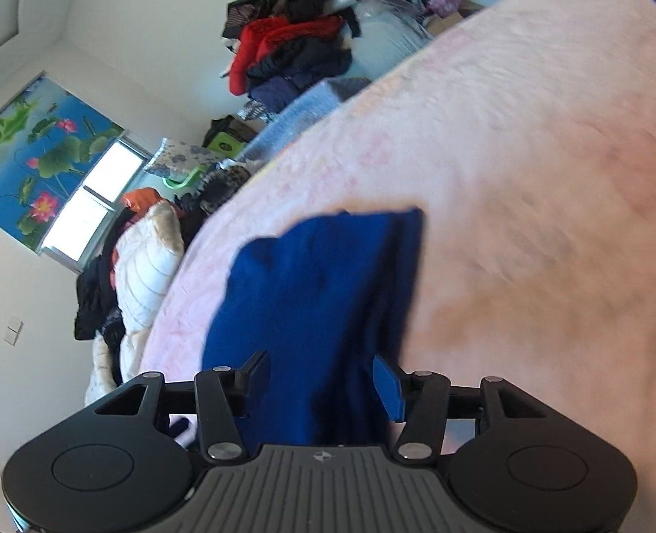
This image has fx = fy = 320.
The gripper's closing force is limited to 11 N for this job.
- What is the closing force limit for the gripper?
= 11 N
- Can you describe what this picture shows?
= A black gripper is in front of a folded blue cloth on a fuzzy pink bed-like surface, with piles of clothes and a partly covered window behind it.
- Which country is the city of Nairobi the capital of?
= Nairobi is the capital of Kenya.
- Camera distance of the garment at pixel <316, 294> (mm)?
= 227
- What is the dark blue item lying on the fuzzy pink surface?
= A folded piece of cloth
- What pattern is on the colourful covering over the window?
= It has pink flowers and green leaves on a blue background.
